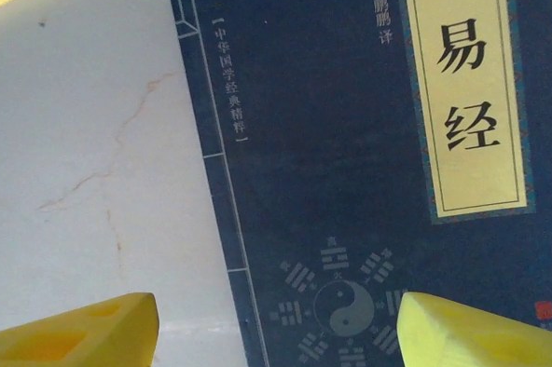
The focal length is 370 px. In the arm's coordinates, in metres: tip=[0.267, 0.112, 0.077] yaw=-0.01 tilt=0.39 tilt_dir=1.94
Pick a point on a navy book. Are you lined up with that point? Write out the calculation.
Navy book: pixel (350, 192)
Going straight down, the gripper lands at: (298, 249)
Error right in the image ~ 0.020 m
Error up in the image ~ 0.024 m
Image right, in the arm's axes = (cos(yaw), sin(yaw)) = (cos(-0.01), sin(-0.01)) = (1.000, -0.010)
Image up, in the arm's axes = (-sin(yaw), cos(yaw)) = (0.010, 1.000)
Move = error right * image right + error up * image up = 0.020 * (1.000, -0.010) + 0.024 * (0.010, 1.000) = (0.020, 0.024) m
Target = tip + move = (0.267, 0.112) + (0.020, 0.024) = (0.287, 0.136) m
Length of the move = sqrt(0.020**2 + 0.024**2) = 0.031 m
Lined up (within 0.02 m)? 0.031 >= 0.02, so no
